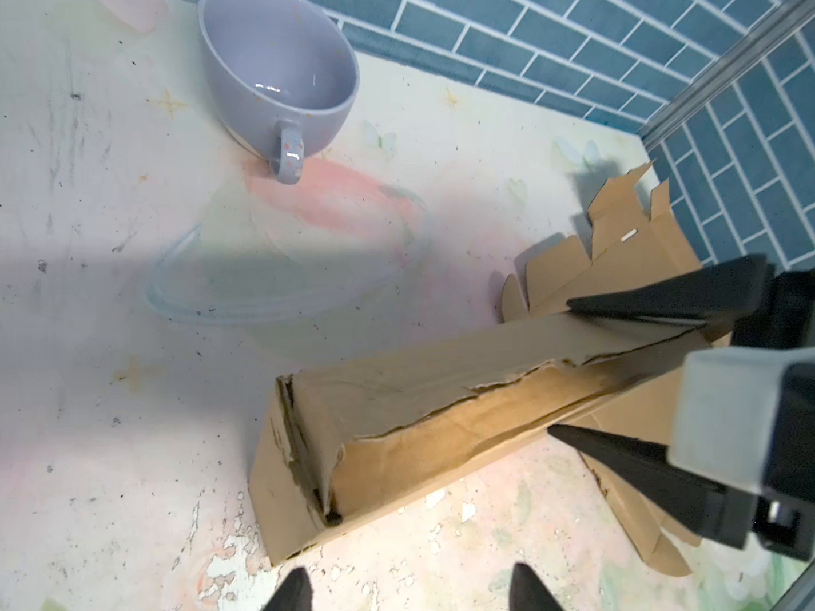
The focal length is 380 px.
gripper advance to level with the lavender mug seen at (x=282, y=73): 0.363 m
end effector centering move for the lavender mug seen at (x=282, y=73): 0.108 m left and 0.148 m up
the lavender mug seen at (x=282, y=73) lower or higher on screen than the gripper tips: higher
